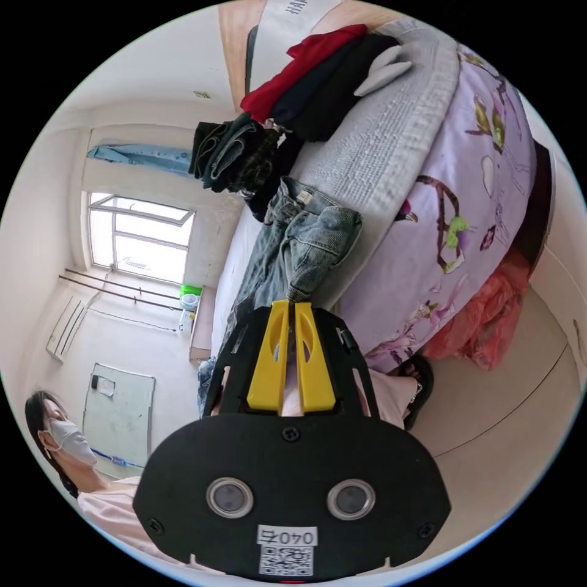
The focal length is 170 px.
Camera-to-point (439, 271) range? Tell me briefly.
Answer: Looking through the camera, point (439, 271) is about 13.1 centimetres away.
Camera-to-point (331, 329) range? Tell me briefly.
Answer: Looking through the camera, point (331, 329) is about 9.1 centimetres away.
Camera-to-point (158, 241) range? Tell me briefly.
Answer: Looking through the camera, point (158, 241) is about 202.7 centimetres away.
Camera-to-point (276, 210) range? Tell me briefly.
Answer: Looking through the camera, point (276, 210) is about 35.1 centimetres away.
